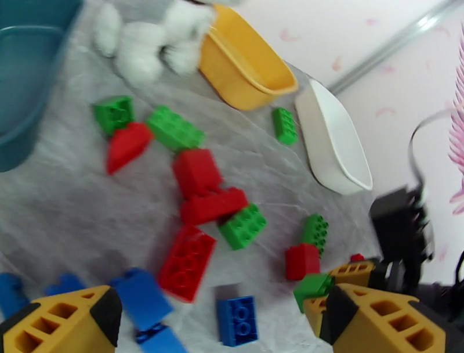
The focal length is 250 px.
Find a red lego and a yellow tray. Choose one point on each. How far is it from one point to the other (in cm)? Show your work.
Red lego: at (182, 271), depth: about 19.2 cm
Yellow tray: at (234, 65), depth: about 29.3 cm
Difference in the image plane: about 23.2 cm
Depth difference = 29.3 - 19.2 = 10.1 cm
Straight-line distance = sqrt(difference in the image plane^2 + depth difference^2) = sqrt(23.2^2 + 10.1^2) = 25.3 cm
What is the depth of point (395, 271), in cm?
16.6
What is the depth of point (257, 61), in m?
0.425
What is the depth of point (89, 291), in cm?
7.9
